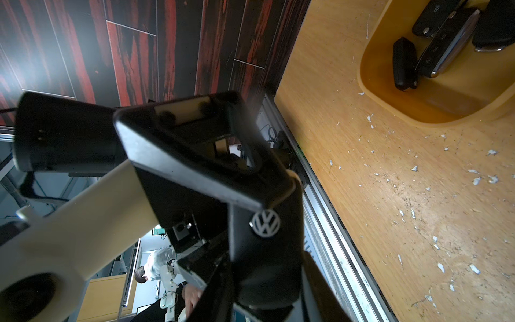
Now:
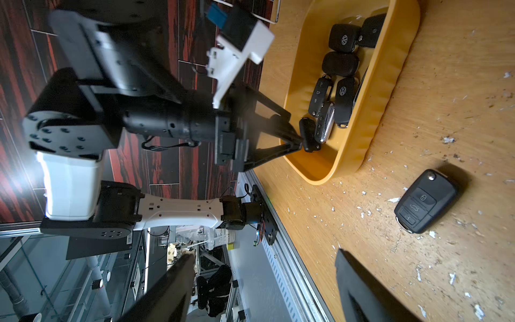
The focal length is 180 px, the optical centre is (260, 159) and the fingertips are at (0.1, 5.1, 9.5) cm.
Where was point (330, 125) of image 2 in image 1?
[454, 48]
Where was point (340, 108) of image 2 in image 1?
[493, 18]
